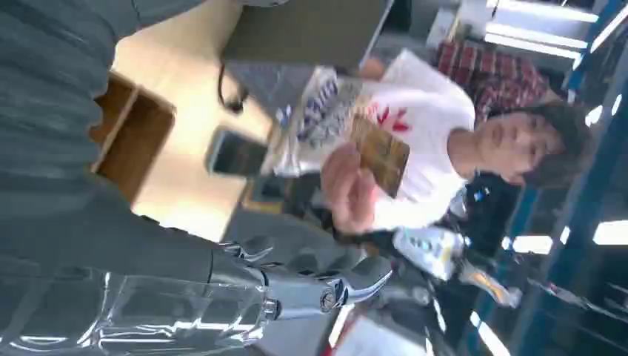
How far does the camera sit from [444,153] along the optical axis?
0.84m

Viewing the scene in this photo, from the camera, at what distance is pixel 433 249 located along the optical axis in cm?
192.3

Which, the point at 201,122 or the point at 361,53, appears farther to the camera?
the point at 201,122

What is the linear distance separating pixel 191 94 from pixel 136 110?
0.18 metres

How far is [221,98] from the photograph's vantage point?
0.49 meters

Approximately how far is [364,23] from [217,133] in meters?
0.30

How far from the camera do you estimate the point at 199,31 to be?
41.1 cm

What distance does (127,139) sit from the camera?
0.873 feet

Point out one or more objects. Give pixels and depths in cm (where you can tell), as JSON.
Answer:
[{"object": "brown card", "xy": [381, 153]}, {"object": "phone", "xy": [235, 153], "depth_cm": 58.2}]

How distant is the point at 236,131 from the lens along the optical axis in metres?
0.56

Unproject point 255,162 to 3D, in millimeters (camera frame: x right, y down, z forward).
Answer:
(-120, -36, 655)

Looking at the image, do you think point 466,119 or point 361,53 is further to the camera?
point 466,119

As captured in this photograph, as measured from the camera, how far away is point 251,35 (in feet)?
1.40

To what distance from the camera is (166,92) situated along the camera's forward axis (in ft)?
1.34

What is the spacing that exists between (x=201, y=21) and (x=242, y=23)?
0.06 m

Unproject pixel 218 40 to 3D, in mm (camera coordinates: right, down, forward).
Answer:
(-135, -195, 444)

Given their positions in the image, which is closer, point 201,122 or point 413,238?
point 201,122

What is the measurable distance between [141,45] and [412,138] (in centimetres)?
68.1
